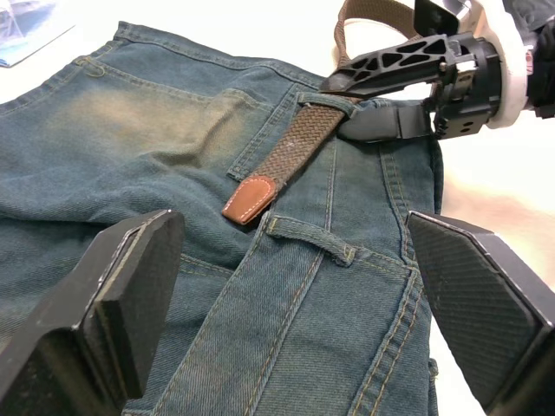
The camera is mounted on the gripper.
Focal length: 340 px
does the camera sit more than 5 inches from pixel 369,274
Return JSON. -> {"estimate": true}
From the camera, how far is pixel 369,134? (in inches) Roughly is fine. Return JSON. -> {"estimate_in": 10}
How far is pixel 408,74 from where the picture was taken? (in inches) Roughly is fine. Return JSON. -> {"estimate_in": 8}
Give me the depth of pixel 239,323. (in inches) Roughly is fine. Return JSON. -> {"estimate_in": 7}
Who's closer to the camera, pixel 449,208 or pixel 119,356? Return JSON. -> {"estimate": "pixel 119,356"}
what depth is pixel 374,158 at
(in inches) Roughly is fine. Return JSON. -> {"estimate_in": 10}
